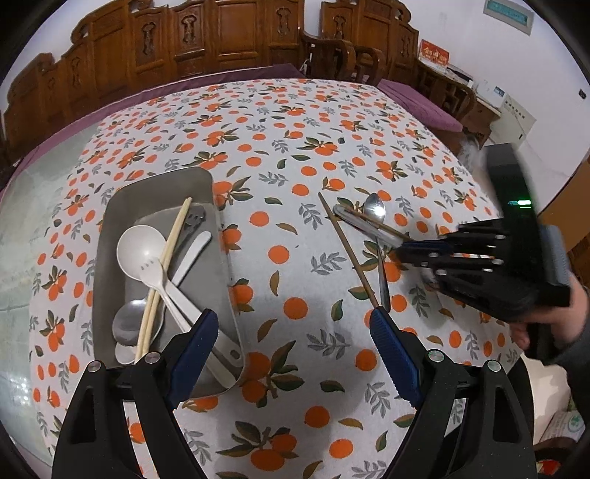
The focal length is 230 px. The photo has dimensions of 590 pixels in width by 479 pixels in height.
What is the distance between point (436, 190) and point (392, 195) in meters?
0.105

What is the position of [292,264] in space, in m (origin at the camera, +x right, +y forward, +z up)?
(-0.002, 0.222, -0.013)

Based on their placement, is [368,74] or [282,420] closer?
[282,420]

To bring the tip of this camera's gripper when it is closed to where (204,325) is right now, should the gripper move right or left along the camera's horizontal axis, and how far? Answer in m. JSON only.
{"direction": "left", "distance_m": 0.044}

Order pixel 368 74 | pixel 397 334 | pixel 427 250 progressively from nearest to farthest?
pixel 397 334 → pixel 427 250 → pixel 368 74

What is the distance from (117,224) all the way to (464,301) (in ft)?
1.081

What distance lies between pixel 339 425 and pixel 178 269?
0.204 m

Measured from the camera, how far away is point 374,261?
0.234m

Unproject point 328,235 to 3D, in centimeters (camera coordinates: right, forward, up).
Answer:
(3.7, 24.4, 1.6)

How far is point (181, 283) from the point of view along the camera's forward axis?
0.197 meters

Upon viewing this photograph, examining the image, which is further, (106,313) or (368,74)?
(368,74)

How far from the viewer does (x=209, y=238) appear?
0.217 m

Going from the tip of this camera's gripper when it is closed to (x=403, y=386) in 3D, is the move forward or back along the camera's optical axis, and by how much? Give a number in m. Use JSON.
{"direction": "back", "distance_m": 0.060}

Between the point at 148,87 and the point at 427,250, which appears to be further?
the point at 148,87

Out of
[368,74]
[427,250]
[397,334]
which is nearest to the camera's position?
[397,334]

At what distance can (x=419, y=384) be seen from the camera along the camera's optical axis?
62mm

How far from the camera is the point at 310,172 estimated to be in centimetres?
29.5

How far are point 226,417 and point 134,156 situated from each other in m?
0.399

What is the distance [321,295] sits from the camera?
8.22 inches

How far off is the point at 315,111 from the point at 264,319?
1.340 feet

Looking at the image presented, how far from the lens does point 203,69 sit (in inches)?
31.57

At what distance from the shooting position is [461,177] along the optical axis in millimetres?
358

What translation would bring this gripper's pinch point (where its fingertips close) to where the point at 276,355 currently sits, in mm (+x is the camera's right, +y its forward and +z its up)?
(-15, 47, -54)

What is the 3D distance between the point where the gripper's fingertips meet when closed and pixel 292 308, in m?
0.072

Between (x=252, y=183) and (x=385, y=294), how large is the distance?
20.3 cm

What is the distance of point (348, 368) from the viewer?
176 millimetres

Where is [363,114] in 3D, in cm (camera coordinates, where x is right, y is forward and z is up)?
(15.4, 42.4, 30.4)
